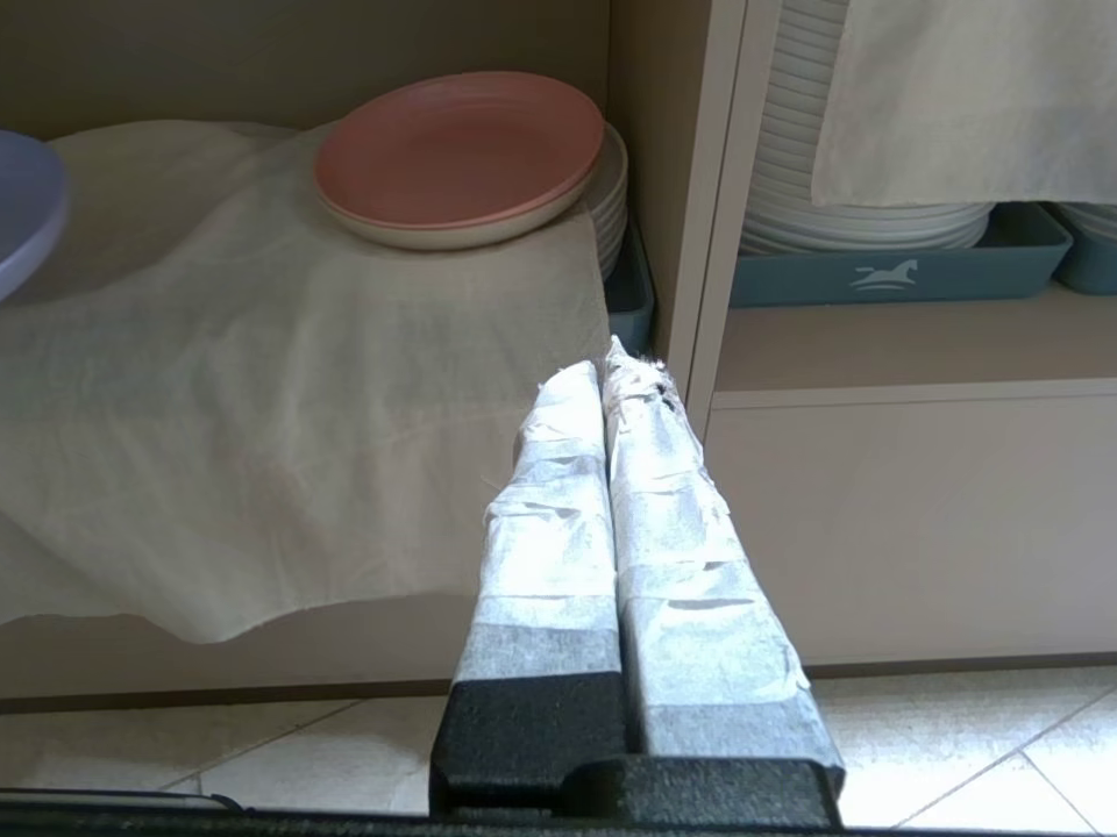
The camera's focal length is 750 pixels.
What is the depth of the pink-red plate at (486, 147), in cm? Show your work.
True size: about 19.1 cm
Edge pixels: (315, 170), (603, 132)
Apparent size = sqrt((603 - 315)^2 + (170 - 132)^2) = 290 px
Distance = focal length * true size / apparent size = 750 * 19.1 / 290 = 49.4 cm
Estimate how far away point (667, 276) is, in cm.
43.0
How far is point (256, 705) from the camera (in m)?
0.740
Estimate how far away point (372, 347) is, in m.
0.448
